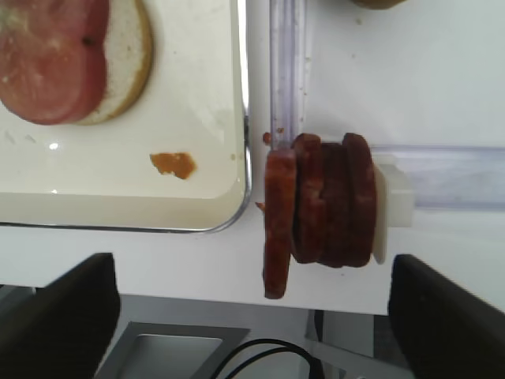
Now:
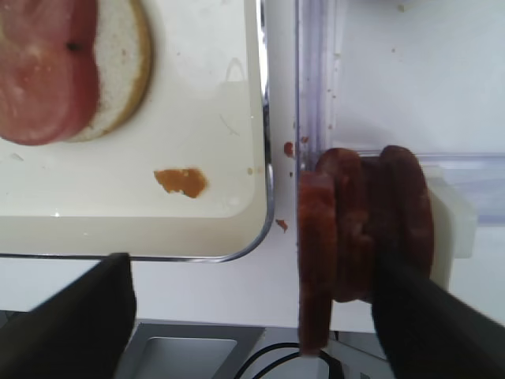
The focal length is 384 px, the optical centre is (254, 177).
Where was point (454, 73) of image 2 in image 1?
[404, 76]
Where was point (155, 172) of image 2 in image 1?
[151, 155]
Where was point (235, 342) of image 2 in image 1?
[221, 340]
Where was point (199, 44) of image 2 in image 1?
[192, 45]
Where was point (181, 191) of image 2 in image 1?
[172, 173]
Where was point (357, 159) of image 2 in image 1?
[318, 140]
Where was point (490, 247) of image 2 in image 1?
[439, 230]
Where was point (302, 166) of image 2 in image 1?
hidden
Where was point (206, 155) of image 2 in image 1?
[195, 141]
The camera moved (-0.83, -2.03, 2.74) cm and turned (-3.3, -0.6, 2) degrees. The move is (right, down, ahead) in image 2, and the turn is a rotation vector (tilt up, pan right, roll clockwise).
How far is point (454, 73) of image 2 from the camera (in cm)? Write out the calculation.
Same point in image 1: (404, 76)
Lens distortion: small
With the camera's turn undone = (404, 76) rotated by (3.3, 0.6, -2) degrees = (407, 46)
Parallax in x = 407 - 454 = -47 px
Pixels from centre = 407 - 254 = 153 px
Depth = (focal length * move right - pixels from centre * move ahead) / parallax = (384 * (-0.83) - 153 * 2.74) / (-47) = (-318.72 - 419.22) / (-47) = -737.94 / (-47) = 15.7 cm
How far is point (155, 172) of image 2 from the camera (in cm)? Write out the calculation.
Same point in image 1: (151, 155)
Lens distortion: small
With the camera's turn undone = (151, 155) rotated by (3.3, 0.6, -2) degrees = (154, 136)
Parallax in y = 136 - 172 = -36 px
Pixels from centre = 136 - 177 = -41 px
Depth = (focal length * move down - pixels from centre * move ahead) / parallax = (384 * (-2.03) - (-41) * 2.74) / (-36) = (-779.52 - (-112.34)) / (-36) = -667.18 / (-36) = 18.5 cm
